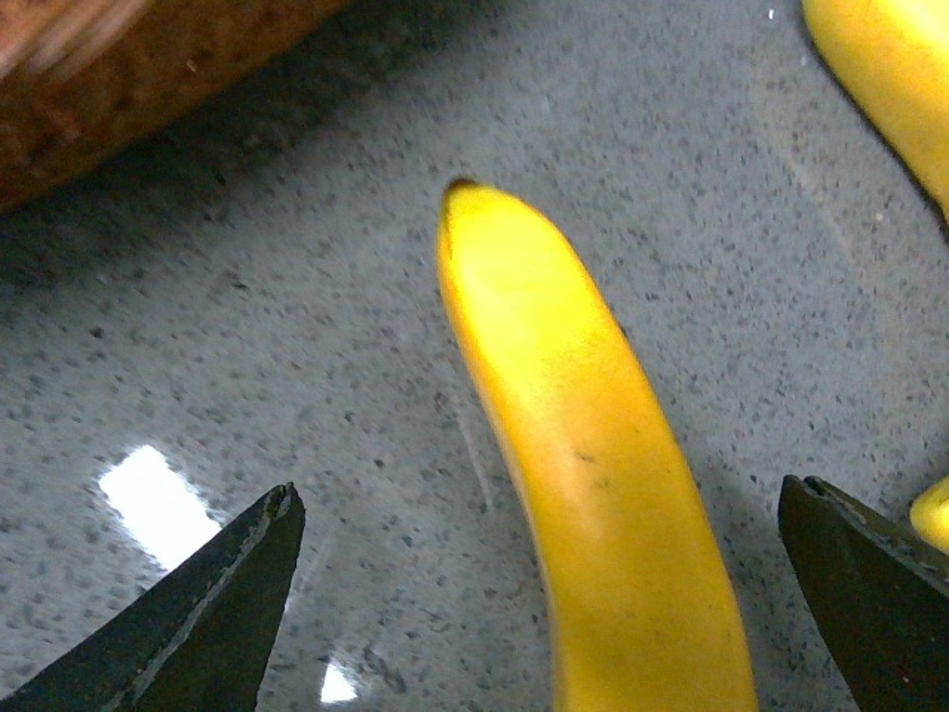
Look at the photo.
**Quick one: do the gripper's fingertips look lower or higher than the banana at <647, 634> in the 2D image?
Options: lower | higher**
higher

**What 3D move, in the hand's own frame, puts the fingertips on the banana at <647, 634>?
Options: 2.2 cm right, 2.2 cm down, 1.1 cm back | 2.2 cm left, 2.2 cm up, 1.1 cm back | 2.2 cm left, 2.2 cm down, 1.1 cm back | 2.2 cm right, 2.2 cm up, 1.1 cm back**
2.2 cm right, 2.2 cm down, 1.1 cm back

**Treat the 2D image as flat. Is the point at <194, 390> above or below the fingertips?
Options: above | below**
above

